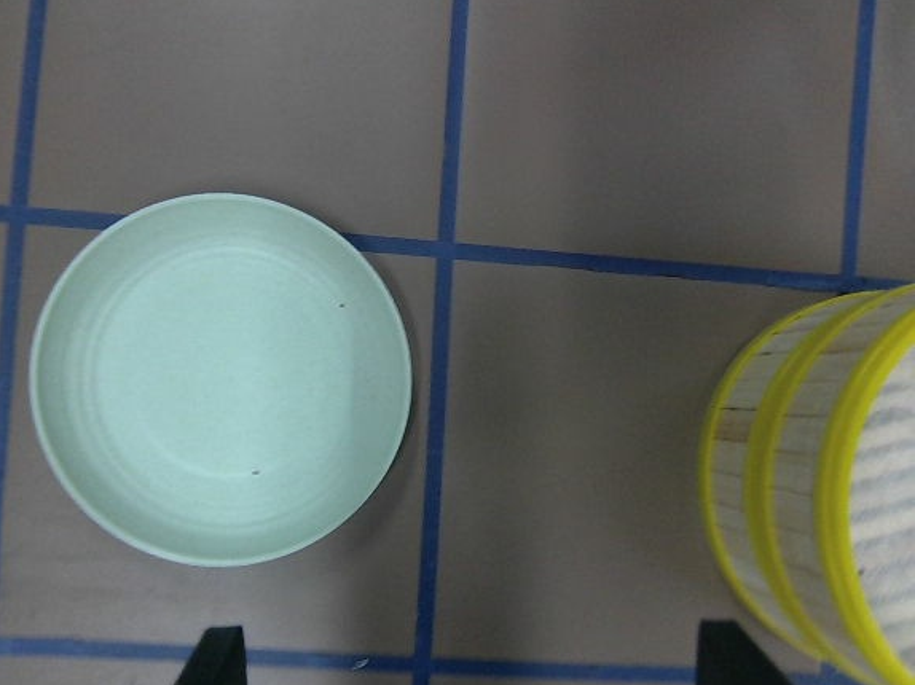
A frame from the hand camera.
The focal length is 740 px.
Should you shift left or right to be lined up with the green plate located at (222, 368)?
left
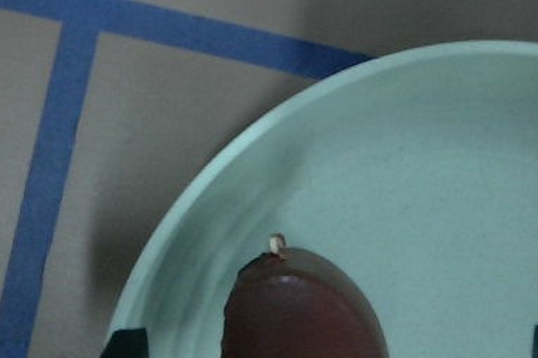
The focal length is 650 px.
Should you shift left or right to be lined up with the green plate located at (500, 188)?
right
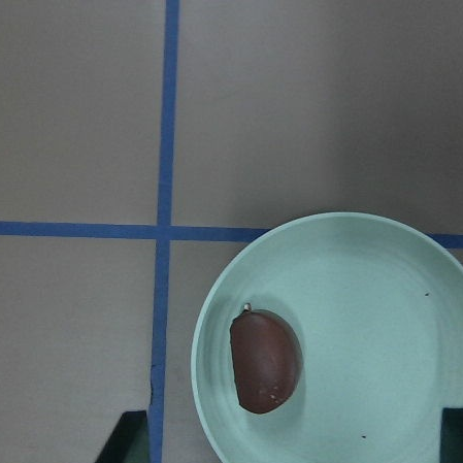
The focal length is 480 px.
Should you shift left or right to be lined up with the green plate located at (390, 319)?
right
